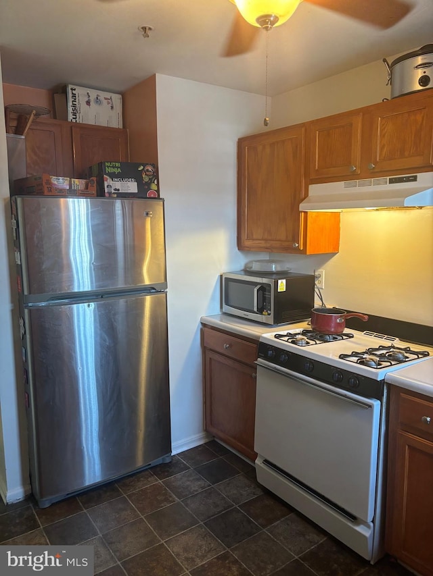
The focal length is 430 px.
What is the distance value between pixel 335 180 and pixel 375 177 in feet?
0.83

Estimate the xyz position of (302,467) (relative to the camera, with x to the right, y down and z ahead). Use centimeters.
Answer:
(44, 92, 218)

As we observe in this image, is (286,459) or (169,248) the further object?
(169,248)

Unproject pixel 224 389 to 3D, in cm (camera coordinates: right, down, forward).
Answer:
(5, 68, 284)

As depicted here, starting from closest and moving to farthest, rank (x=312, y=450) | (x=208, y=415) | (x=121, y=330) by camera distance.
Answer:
(x=312, y=450) < (x=121, y=330) < (x=208, y=415)

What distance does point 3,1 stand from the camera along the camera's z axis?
1.74 m

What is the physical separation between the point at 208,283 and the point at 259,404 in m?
0.93

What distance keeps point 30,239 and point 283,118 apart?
1926 millimetres

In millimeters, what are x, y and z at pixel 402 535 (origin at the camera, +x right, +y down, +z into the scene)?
(804, 1071, 1842)

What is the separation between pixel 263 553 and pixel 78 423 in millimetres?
1176

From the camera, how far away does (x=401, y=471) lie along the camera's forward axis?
1.81 m

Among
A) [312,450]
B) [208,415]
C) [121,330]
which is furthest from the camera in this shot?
[208,415]

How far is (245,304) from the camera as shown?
110 inches

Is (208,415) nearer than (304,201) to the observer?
No

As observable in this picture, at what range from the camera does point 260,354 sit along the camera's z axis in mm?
2406

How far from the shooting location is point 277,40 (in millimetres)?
2107

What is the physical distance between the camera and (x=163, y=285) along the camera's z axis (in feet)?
8.63

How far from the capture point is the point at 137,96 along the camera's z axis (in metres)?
2.80

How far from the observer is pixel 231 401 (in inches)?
110

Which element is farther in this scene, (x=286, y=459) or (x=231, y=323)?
(x=231, y=323)

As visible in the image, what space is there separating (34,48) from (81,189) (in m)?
0.74

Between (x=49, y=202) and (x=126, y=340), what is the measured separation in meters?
0.88

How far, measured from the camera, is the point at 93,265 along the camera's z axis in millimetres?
2342
